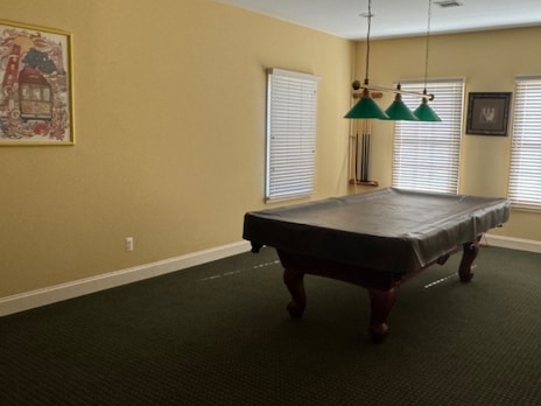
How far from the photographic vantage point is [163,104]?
4.54m

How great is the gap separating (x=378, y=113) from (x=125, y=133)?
2.10 meters

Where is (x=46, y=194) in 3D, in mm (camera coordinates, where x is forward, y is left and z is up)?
(3839, 1638, 66)

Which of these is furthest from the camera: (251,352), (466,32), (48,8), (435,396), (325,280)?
(466,32)

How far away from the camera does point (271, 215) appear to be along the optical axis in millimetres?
3444

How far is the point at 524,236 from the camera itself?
5.65 metres

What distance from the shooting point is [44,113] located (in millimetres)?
3754

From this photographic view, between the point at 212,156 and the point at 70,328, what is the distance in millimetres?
2179

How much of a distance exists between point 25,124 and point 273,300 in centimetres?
221

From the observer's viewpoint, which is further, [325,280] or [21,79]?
[325,280]

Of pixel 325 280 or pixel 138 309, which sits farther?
pixel 325 280

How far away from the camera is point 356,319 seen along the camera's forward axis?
11.9 ft

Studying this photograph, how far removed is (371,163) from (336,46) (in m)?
1.63

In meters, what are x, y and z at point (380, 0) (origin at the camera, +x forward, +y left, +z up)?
(4.48, -1.00, 1.83)

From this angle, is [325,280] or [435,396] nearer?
[435,396]

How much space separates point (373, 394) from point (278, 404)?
502 mm

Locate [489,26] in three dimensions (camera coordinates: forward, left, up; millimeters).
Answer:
(5446, -2439, 1972)

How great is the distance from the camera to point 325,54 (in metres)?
6.34

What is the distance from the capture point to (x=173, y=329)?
3465 millimetres

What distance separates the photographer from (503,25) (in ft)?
17.6

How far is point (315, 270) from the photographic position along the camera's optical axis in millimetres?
3440

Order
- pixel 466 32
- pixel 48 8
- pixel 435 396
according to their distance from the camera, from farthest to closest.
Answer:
pixel 466 32 > pixel 48 8 > pixel 435 396

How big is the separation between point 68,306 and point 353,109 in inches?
101
